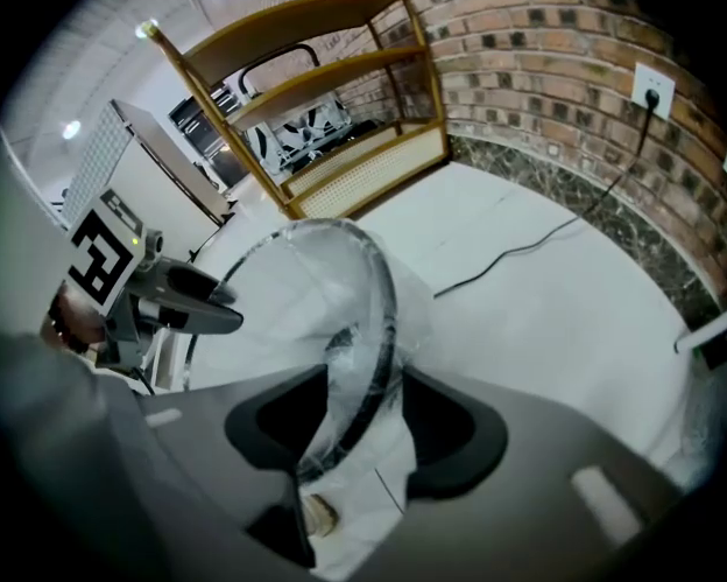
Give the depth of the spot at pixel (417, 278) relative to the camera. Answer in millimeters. About 392 millimeters
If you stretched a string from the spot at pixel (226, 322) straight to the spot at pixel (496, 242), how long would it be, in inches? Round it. About 21 inches
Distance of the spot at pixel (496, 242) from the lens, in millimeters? About 357 millimeters
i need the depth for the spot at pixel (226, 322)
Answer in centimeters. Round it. About 16 centimeters
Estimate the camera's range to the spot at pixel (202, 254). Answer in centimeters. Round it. About 135 centimeters
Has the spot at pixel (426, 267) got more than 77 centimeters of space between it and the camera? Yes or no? No
